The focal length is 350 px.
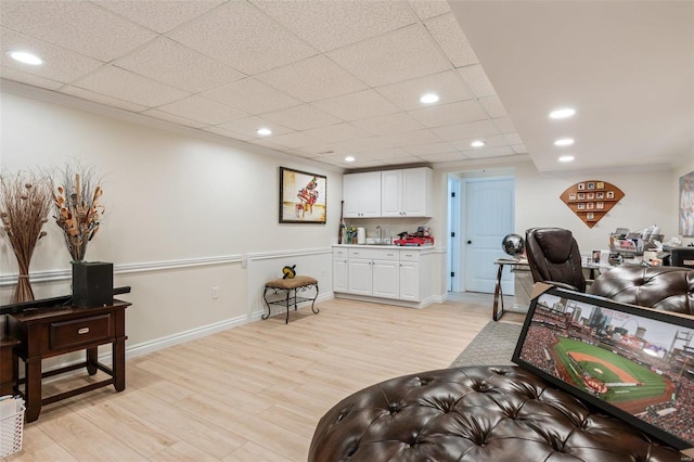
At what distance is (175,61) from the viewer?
225 centimetres

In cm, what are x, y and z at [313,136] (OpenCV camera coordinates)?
(-38, -108, 404)

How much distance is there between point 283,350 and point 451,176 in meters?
4.45

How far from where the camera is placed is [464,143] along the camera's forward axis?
4359mm

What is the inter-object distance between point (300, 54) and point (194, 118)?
5.85 feet

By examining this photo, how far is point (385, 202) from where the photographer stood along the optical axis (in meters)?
5.97

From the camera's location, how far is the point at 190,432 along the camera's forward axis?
2.15 meters

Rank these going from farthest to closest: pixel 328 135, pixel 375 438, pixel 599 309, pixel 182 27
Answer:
pixel 328 135 → pixel 182 27 → pixel 599 309 → pixel 375 438

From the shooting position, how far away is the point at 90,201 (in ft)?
9.81

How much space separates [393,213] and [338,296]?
1.72m

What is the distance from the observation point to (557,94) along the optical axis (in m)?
2.09

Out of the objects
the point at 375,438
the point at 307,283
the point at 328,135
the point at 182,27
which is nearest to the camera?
the point at 375,438

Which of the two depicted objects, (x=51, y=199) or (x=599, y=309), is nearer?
(x=599, y=309)

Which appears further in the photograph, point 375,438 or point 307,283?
point 307,283

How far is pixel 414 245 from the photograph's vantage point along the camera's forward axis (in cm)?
566

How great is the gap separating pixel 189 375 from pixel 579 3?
11.1 ft

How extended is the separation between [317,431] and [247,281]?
3.40 meters

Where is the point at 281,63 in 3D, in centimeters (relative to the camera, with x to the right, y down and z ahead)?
(-42, -107, 227)

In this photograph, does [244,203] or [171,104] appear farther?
[244,203]

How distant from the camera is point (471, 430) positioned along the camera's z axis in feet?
3.64

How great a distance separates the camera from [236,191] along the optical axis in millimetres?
4422

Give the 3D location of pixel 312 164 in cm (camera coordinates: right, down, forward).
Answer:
(-54, -106, 560)

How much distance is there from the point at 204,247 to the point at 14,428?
2.28 meters
